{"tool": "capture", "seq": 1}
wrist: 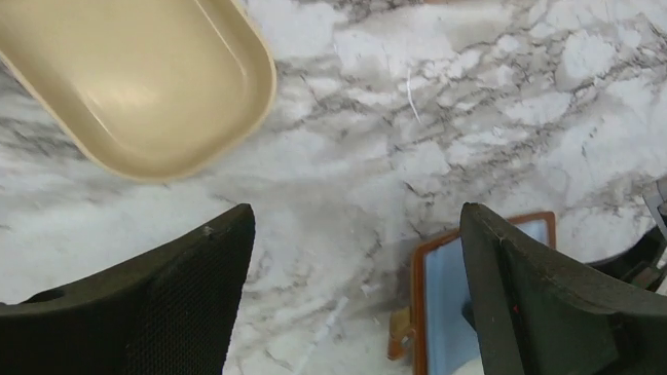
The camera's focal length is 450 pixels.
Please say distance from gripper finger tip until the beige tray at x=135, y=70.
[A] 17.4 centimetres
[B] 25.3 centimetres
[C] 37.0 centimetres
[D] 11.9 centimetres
A

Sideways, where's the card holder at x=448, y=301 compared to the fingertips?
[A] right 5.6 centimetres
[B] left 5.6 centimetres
A

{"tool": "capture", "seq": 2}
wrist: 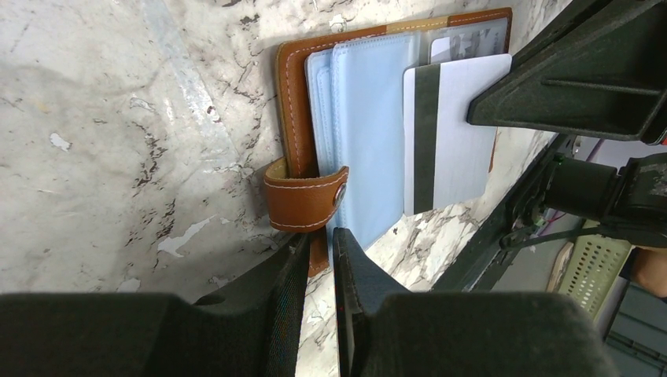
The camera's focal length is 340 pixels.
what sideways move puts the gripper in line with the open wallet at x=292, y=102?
left 0.8 centimetres

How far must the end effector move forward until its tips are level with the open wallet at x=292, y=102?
1.9 centimetres

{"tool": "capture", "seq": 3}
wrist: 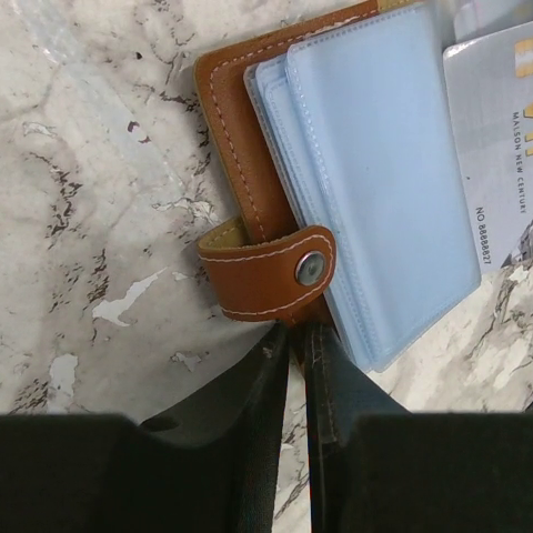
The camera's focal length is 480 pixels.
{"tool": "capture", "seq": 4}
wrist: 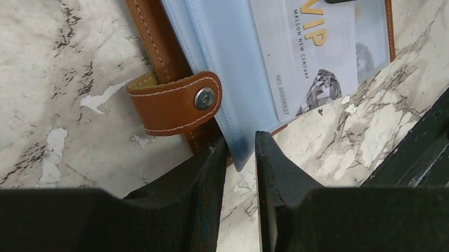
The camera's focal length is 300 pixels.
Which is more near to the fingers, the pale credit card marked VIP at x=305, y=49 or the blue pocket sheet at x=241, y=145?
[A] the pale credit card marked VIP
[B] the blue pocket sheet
B

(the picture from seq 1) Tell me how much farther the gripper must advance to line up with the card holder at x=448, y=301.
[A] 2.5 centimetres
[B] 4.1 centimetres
B

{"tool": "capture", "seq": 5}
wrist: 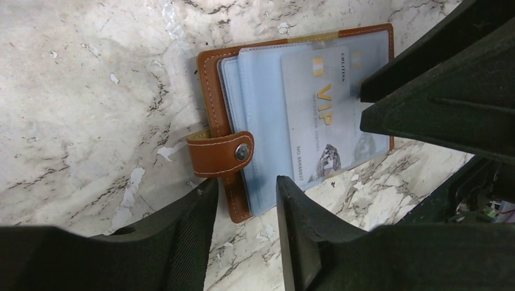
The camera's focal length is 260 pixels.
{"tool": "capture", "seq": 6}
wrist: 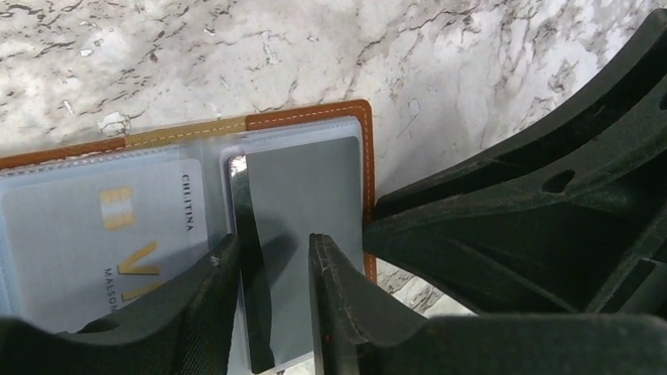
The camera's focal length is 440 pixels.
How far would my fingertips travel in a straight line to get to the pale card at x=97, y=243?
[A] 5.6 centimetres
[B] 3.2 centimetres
A

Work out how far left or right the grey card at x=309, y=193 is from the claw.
right 1.2 centimetres

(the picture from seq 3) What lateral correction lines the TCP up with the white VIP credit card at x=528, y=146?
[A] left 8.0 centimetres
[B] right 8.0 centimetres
B

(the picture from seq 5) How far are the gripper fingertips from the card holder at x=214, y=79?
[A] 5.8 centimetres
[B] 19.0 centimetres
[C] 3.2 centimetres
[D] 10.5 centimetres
A

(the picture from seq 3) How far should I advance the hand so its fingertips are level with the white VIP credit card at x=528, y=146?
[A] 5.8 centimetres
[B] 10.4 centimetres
A

